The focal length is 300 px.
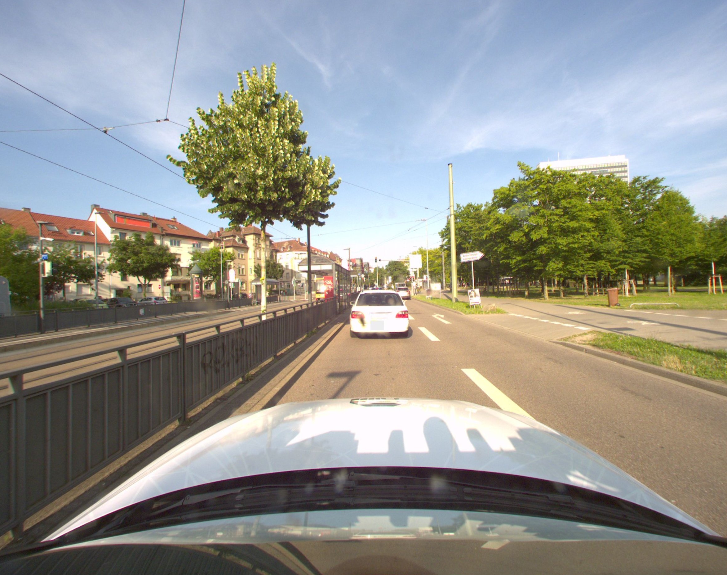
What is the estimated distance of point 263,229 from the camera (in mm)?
6912

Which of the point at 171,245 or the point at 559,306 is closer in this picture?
the point at 559,306

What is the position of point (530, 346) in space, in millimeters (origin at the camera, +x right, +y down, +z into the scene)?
(4139, 1449, 7368)

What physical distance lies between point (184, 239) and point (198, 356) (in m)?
67.2

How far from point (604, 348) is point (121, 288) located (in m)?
63.9

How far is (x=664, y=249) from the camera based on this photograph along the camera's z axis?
2059cm

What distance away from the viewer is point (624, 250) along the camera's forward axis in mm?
20863

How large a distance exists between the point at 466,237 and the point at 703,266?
69.1 feet

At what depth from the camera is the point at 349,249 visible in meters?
24.9

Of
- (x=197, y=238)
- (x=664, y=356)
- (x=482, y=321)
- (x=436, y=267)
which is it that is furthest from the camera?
(x=436, y=267)

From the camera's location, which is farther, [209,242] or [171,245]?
[209,242]

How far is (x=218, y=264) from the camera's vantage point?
5562 cm

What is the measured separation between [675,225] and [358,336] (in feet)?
81.1

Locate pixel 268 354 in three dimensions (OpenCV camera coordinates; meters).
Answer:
(-1.77, 1.24, 5.70)

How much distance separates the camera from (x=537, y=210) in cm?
2230

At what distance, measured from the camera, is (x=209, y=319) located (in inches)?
772

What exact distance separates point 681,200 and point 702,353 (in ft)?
75.7

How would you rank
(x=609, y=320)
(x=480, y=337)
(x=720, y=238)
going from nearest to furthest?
(x=480, y=337) < (x=609, y=320) < (x=720, y=238)

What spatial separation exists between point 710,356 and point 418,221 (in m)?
20.2

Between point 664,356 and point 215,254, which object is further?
point 215,254

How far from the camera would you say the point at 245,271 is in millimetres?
74277

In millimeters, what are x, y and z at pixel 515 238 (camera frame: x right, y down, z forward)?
(10412, -3280, 20327)

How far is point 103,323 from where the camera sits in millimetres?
15459
